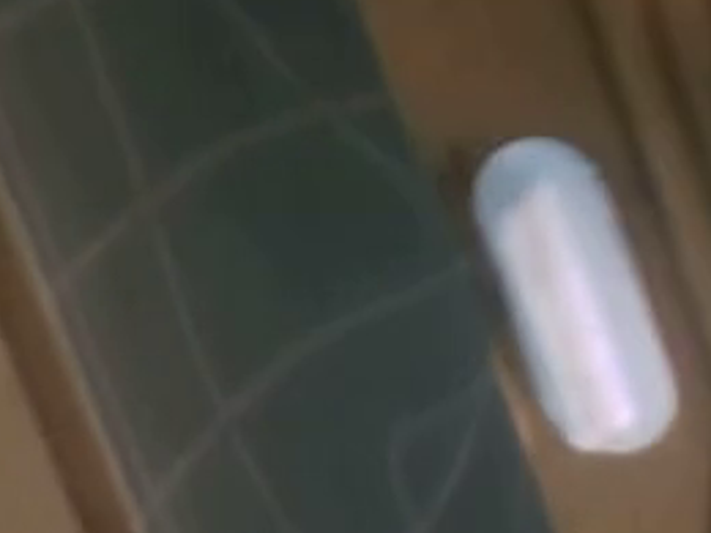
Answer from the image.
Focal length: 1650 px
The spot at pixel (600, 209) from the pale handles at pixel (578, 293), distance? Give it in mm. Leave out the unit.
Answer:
10
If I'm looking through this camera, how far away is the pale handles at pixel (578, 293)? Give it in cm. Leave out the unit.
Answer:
19.2
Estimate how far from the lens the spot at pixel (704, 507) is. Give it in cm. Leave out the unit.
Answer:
19.9
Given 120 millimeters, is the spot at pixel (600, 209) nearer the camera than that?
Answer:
No.
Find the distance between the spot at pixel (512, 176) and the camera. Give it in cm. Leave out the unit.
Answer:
19.6
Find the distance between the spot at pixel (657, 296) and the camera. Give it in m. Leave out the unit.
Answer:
0.198
